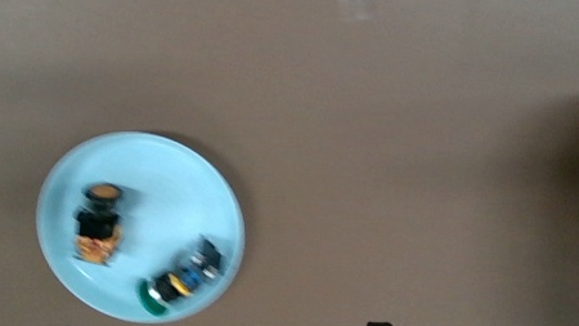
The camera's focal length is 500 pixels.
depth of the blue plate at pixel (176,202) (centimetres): 45.9
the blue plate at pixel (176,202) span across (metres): 0.187
